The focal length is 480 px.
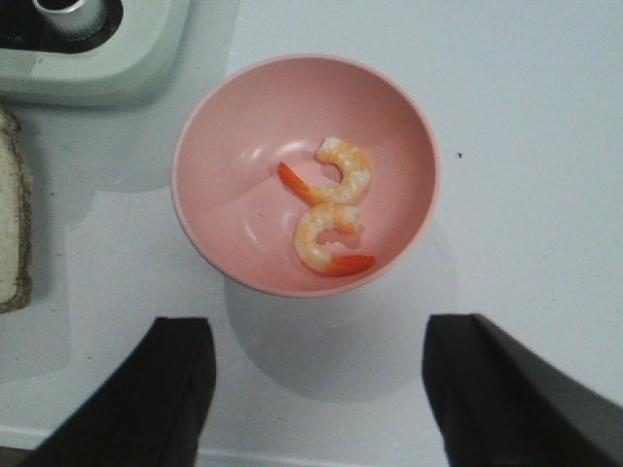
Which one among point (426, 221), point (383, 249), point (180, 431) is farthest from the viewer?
point (383, 249)

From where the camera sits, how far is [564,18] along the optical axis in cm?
33.9

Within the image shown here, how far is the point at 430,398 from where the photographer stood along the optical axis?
0.349ft

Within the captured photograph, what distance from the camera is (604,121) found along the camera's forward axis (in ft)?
1.02

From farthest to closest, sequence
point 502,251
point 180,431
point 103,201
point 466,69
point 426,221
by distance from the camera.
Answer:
point 466,69 → point 103,201 → point 502,251 → point 426,221 → point 180,431

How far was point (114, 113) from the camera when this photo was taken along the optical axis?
32.5cm

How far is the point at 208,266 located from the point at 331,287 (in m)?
0.09

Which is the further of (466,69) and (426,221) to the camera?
(466,69)

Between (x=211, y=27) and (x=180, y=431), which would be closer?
(x=180, y=431)

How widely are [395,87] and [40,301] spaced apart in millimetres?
237

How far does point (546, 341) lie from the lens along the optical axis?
0.27 meters

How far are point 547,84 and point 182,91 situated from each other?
0.804 feet

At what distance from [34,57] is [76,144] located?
64mm

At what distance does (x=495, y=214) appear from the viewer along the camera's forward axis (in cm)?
29.1

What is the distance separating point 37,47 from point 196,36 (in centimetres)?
10.9

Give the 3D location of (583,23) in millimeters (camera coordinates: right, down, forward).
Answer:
(192, -139, 337)

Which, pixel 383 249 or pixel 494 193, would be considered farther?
pixel 494 193

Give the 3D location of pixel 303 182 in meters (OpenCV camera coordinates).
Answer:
(-0.003, -0.024, 0.287)

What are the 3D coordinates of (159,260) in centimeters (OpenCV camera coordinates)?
(-9.0, 2.3, 28.9)

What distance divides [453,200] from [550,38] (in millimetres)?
144

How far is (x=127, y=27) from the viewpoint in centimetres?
27.2

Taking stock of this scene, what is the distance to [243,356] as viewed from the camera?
0.27 m

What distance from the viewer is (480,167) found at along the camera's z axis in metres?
0.30
